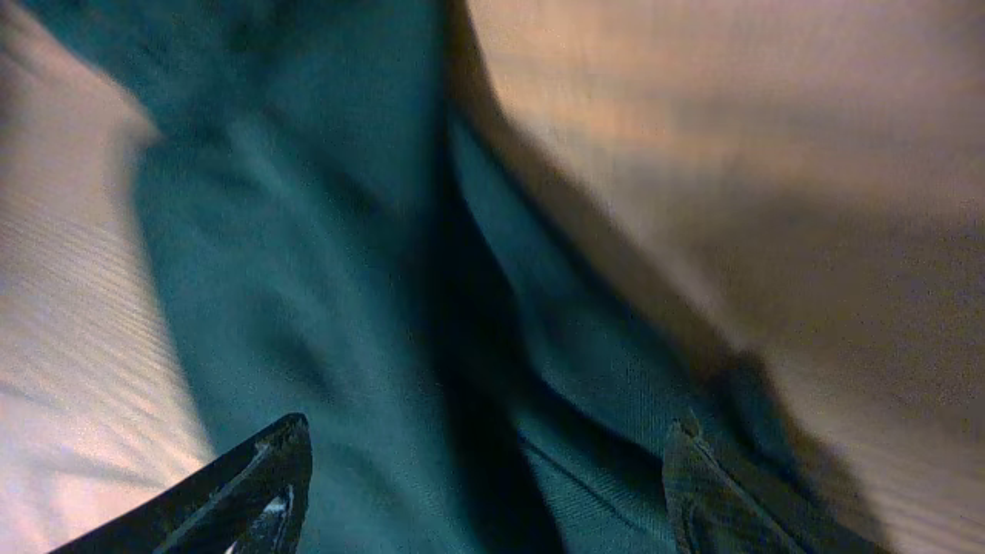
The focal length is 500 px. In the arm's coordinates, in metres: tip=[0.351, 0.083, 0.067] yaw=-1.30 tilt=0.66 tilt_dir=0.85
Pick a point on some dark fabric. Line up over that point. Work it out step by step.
Dark fabric: pixel (367, 200)
Going straight down, the gripper lands at: (581, 403)
Error right in the image ≈ -0.088 m
Error up in the image ≈ 0.076 m
Image right, in the arm's axes = (cos(yaw), sin(yaw)) = (cos(-1.30), sin(-1.30)) = (0.267, -0.964)
Image up, in the arm's axes = (-sin(yaw), cos(yaw)) = (0.964, 0.267)
Move = error right · image right + error up · image up = -0.088 · (0.267, -0.964) + 0.076 · (0.964, 0.267) = (0.050, 0.105) m
Target = tip + move = (0.351, 0.083) + (0.050, 0.105) = (0.401, 0.188) m
Length of the move = √(0.050² + 0.105²) = 0.116 m
Lined up before the move (within 0.02 m)? 0.116 ≥ 0.02, so no
